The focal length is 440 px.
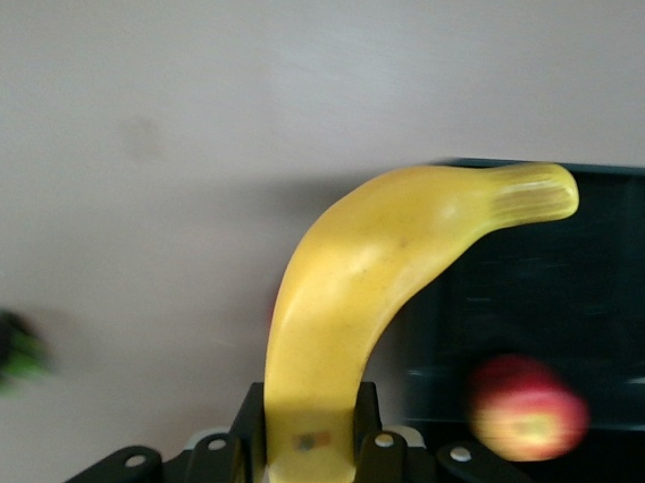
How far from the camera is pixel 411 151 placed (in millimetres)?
320

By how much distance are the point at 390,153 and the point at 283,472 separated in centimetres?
23.8

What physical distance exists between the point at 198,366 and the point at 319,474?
26.1 cm

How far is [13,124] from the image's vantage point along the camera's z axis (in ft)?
1.078

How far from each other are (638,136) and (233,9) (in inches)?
11.88

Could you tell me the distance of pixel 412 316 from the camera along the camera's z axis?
35.2 cm

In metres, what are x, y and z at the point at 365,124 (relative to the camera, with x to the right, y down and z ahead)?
(0.031, -0.085, 0.316)

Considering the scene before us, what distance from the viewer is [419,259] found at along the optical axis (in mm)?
119

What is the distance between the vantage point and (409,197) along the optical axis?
119 mm

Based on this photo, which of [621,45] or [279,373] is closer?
[279,373]

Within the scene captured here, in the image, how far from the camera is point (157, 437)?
1.292 feet

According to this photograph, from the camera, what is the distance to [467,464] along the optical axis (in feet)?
0.339

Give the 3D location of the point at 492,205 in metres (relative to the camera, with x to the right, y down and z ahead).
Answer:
(0.046, -0.010, 0.116)

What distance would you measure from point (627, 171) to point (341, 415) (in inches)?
11.95

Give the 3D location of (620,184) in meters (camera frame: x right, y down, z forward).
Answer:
(0.222, -0.043, 0.316)

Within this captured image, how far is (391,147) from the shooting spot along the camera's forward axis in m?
0.320

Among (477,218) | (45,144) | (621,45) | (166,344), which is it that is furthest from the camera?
(166,344)

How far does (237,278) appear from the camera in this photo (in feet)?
1.152

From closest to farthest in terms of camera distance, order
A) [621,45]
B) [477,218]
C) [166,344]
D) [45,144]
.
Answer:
[477,218]
[621,45]
[45,144]
[166,344]

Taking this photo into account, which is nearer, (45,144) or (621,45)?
(621,45)

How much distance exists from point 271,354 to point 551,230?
0.907 ft

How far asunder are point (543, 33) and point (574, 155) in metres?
0.089

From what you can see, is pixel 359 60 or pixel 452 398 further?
pixel 452 398
